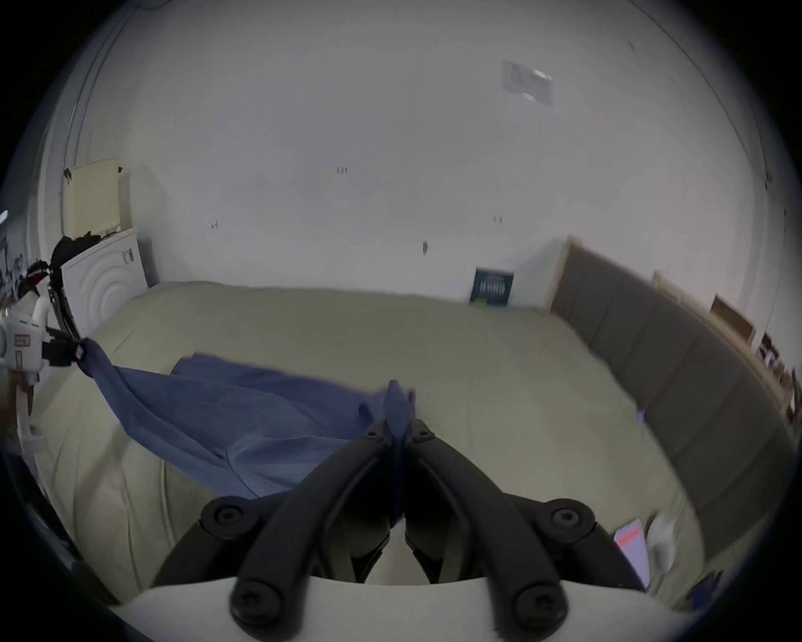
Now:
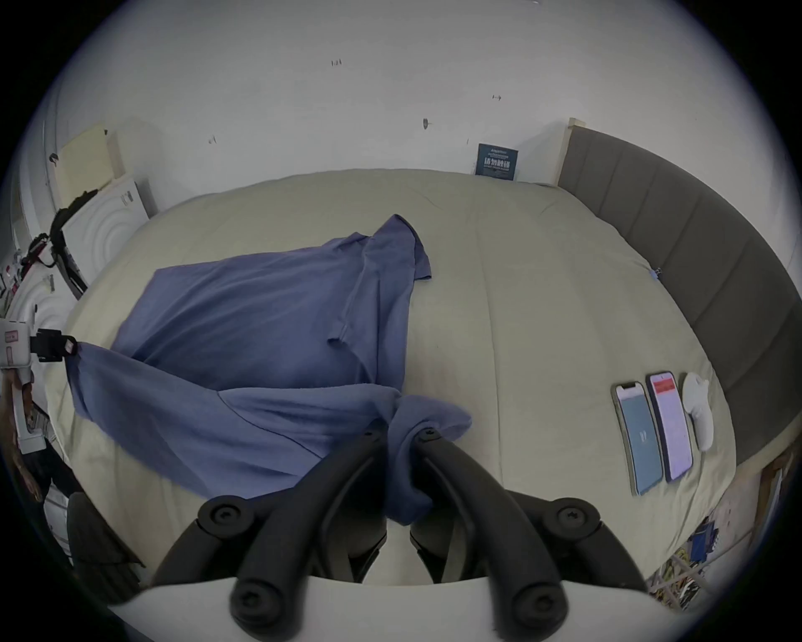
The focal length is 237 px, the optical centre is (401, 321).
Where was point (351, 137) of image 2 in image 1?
[350, 254]
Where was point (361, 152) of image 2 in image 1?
[360, 271]
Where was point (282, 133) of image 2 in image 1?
[284, 237]
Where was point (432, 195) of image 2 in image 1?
[425, 350]
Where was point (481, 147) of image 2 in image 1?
[478, 273]
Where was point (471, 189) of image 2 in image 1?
[465, 334]
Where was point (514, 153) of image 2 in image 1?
[510, 278]
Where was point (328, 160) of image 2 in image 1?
[326, 274]
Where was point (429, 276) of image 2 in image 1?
hidden
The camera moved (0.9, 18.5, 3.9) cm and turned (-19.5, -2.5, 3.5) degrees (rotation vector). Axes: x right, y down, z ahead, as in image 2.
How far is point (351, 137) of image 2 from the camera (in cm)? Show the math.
Same point in image 1: (350, 254)
Lens distortion: too large to triangulate
Estimated depth ≈ 75.4 cm
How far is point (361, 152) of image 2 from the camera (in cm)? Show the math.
Same point in image 1: (360, 271)
Lens distortion: too large to triangulate
Estimated depth ≈ 80.3 cm
